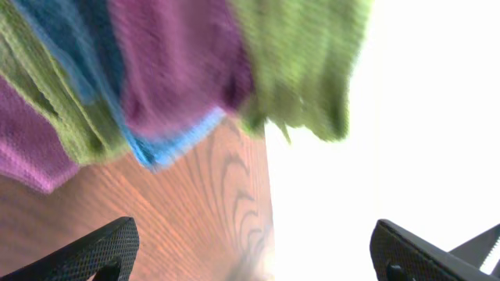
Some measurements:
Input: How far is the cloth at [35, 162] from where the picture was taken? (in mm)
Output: 119
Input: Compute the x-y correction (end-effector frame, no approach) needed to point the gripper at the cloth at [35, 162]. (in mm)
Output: 102 to the left; 10 up
